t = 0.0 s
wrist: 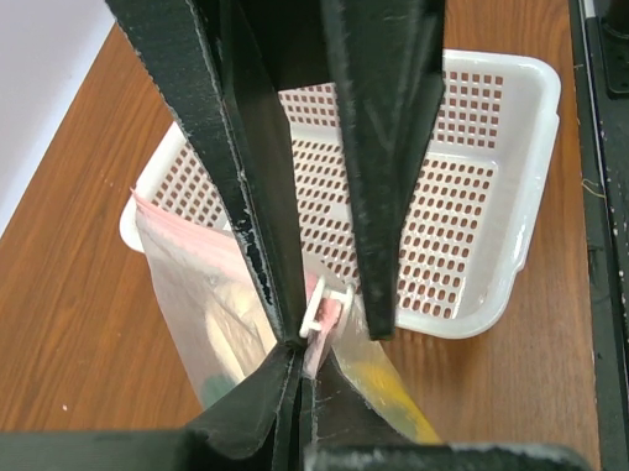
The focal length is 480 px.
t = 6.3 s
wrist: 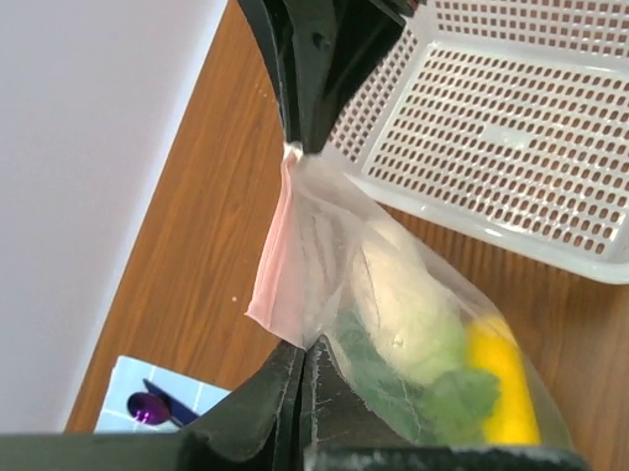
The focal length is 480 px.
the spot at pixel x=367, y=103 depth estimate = 0.541 m
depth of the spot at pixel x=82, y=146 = 0.635 m
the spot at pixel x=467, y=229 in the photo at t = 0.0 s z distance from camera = 0.459 m
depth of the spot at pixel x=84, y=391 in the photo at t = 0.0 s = 0.494 m
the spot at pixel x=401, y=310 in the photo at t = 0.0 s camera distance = 0.334 m
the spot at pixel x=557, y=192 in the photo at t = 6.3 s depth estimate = 0.447 m
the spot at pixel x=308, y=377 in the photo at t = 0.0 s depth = 0.107 m
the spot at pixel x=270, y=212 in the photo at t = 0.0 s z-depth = 0.107 m
